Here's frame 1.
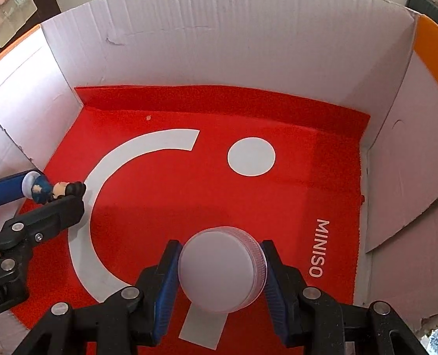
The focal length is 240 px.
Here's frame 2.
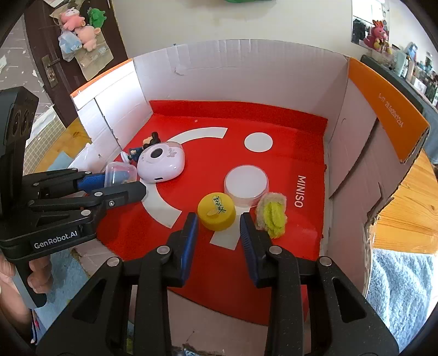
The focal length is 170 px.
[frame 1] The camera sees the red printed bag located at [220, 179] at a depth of 15 cm.
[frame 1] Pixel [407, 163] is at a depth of 10 cm.
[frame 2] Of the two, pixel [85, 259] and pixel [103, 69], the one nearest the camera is pixel [85, 259].
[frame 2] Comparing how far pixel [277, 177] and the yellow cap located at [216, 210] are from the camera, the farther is pixel [277, 177].
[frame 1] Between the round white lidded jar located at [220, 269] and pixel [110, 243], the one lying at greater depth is pixel [110, 243].
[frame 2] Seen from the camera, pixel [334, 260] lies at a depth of 8 cm.
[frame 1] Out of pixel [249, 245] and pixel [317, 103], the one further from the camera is pixel [317, 103].
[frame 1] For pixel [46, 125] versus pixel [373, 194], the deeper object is pixel [46, 125].
